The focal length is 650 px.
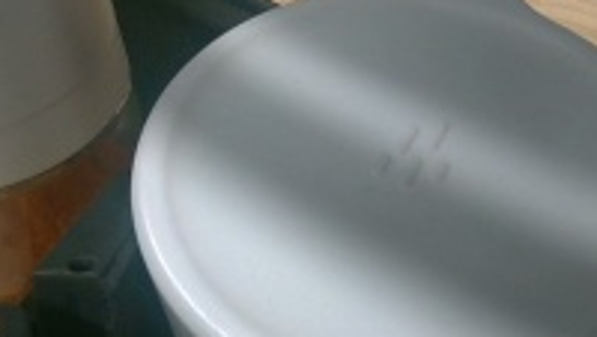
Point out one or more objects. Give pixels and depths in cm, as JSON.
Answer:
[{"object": "grey jar", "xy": [413, 201], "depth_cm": 7.3}]

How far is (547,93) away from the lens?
0.082m

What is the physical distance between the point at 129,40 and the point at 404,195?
1.004 feet

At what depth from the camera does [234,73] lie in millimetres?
86

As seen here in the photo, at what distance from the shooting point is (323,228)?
72 mm

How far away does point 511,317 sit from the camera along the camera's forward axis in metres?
0.065

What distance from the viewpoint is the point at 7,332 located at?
0.069 metres

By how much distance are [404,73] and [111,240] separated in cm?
4.2

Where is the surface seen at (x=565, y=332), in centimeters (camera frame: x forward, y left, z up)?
(6.4, -2.7, -1.6)

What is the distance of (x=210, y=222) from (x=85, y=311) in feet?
0.057

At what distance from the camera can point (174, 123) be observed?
0.081 metres

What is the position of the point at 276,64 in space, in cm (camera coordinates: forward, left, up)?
(8.7, 0.3, 1.4)

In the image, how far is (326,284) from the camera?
0.222 feet

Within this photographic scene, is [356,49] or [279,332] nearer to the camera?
[279,332]

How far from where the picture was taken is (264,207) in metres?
0.074
